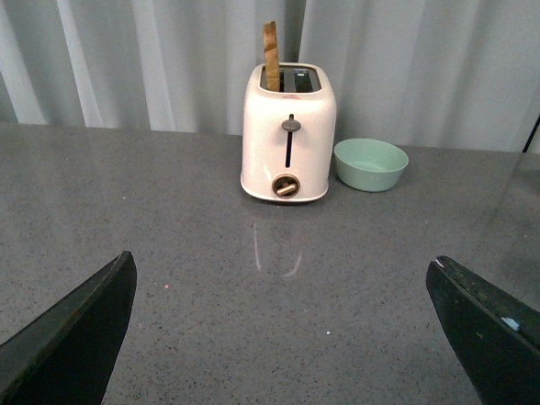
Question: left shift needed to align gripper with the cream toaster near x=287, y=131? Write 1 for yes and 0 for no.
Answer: 0

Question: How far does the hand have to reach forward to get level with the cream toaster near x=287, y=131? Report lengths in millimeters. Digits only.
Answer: 376

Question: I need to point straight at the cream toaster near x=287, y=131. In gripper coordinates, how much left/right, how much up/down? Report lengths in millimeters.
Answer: right 47 and down 105

